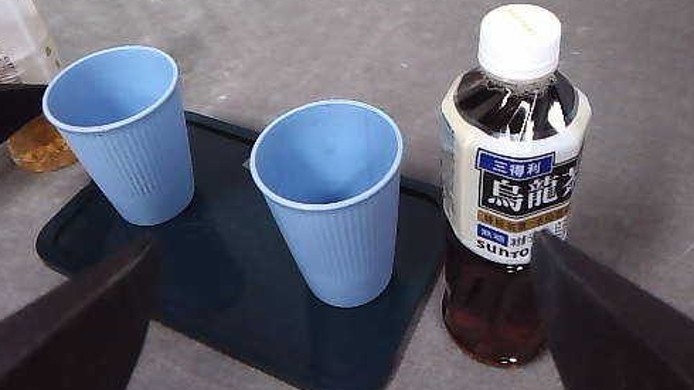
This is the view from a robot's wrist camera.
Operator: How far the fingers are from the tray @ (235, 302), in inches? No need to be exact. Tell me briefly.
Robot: About 12 inches straight-line.
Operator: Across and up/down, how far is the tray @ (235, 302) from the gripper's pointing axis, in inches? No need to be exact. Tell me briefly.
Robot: Move 3 inches left and 7 inches down.
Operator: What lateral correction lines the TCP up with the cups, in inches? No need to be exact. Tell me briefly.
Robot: About 5 inches left.
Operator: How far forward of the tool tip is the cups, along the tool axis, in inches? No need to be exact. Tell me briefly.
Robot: 10 inches ahead.
